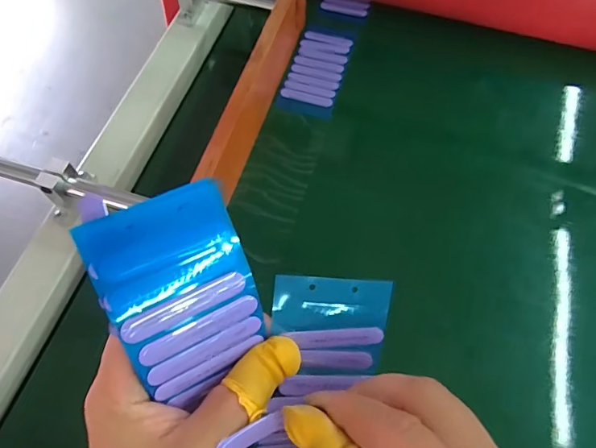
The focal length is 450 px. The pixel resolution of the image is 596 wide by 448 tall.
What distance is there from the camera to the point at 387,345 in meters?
0.689

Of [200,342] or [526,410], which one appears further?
[526,410]

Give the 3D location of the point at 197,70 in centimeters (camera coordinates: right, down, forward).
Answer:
(-10.6, -16.2, 47.8)

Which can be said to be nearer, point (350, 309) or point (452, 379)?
point (350, 309)

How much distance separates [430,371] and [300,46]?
0.469 meters

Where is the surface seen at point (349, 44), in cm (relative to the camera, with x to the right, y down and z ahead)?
(5.4, -18.7, 47.2)

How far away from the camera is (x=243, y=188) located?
1.315 feet

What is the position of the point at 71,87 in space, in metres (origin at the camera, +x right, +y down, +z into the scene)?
(-0.711, -0.428, 1.417)

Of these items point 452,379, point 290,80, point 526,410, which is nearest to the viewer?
point 290,80

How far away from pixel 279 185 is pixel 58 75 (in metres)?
1.325

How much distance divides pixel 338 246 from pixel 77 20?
118.4 cm

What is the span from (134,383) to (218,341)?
3.7cm

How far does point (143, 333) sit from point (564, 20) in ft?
1.689

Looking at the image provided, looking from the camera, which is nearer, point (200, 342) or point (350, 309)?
point (200, 342)

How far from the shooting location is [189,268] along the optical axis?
0.182m

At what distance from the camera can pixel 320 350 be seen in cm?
21.9

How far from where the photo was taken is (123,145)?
0.405m

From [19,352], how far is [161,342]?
21.6 centimetres

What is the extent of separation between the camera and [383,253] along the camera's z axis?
711 mm

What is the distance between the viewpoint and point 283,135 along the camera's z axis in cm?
42.3

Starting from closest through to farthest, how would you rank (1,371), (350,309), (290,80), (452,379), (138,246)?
(138,246) → (350,309) → (1,371) → (290,80) → (452,379)

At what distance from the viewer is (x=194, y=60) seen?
0.466 m

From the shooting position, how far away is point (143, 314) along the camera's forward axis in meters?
0.174
